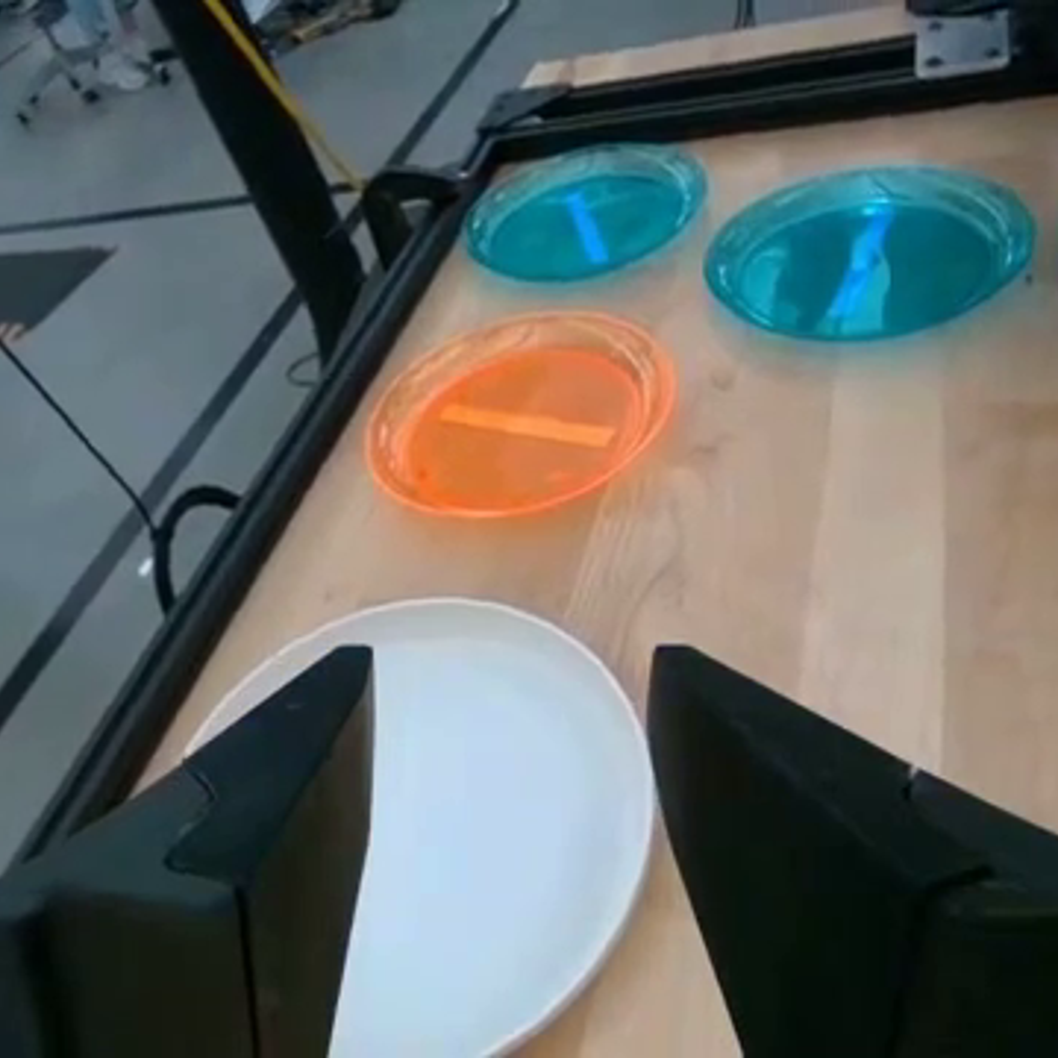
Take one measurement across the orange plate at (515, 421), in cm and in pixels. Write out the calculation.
True span ≈ 16.1 cm
Opposite edges: (375, 470), (669, 360)
Apparent span = sqrt((669 - 375)^2 + (470 - 360)^2) = 314 px
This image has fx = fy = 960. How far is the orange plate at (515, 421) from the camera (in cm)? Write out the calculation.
Distance from the camera = focal length * true span / apparent span = 960 * 16.1 / 314 = 49.2 cm
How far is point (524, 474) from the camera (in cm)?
46.6
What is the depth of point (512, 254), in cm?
60.9
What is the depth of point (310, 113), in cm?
354.1
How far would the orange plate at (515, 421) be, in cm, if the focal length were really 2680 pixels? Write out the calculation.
Distance from the camera = focal length * true span / apparent span = 2680 * 16.1 / 314 = 137.4 cm
